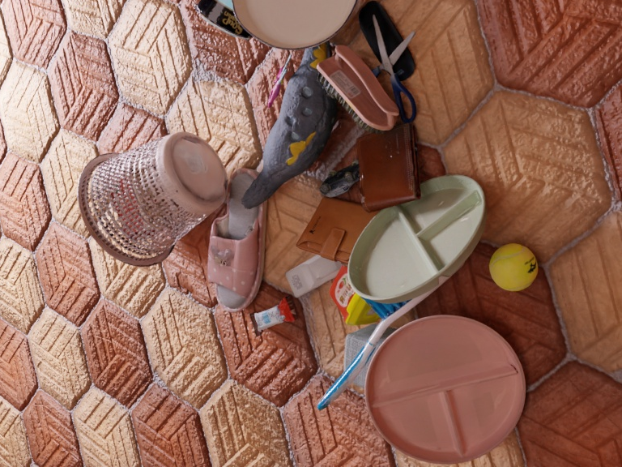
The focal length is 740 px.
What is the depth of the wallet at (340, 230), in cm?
117.9
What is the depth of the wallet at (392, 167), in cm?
112.8
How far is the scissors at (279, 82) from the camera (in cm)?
120.3
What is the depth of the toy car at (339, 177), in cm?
119.4
